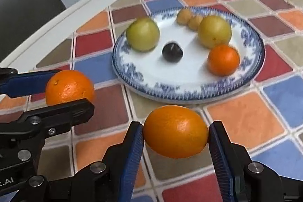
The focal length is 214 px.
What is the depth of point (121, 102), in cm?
25.0
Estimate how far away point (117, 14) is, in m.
0.416
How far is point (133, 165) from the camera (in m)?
0.093
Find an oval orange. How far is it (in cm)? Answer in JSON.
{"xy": [175, 131], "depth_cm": 11.1}
